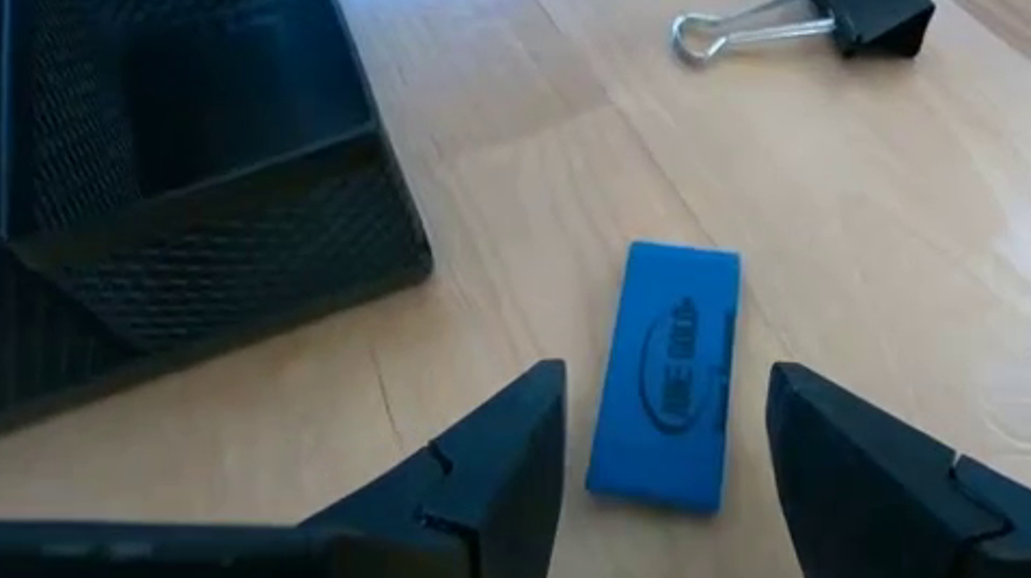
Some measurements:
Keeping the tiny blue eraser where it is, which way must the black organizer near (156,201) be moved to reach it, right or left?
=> Right
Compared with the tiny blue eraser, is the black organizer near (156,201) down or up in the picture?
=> Up
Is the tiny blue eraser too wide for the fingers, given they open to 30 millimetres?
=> No
